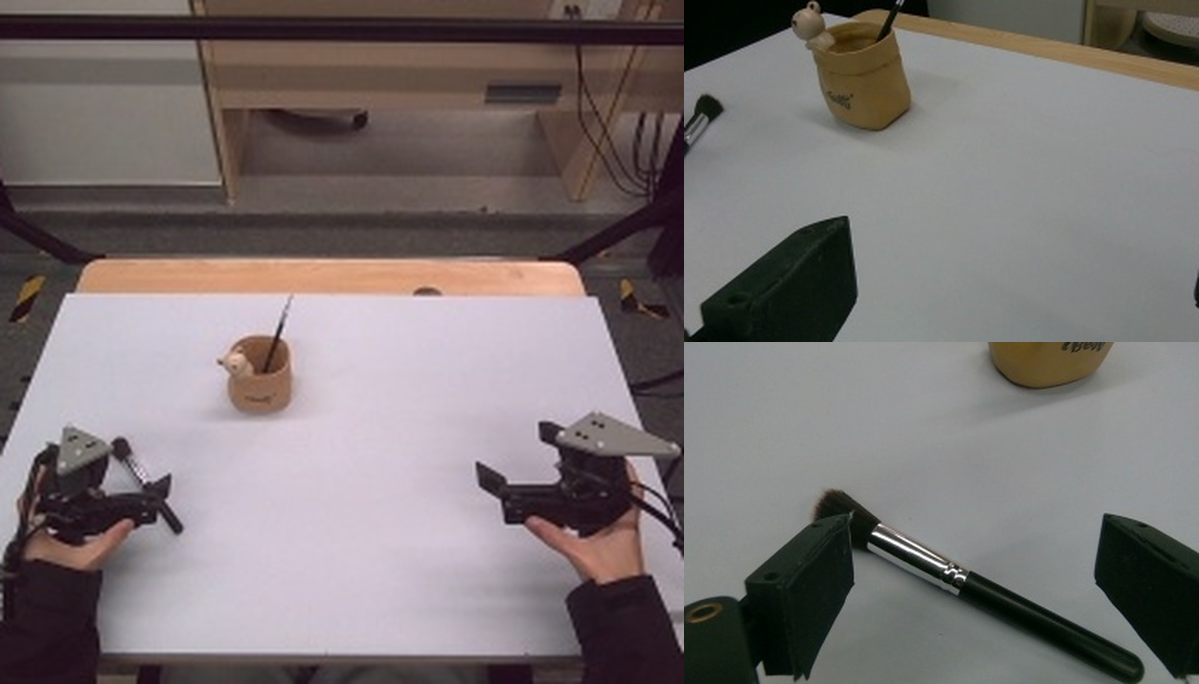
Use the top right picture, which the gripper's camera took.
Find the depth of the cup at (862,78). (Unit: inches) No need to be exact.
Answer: Roughly 13 inches from the viewpoint.
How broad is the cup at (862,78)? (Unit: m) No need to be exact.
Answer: 0.07 meters or so.
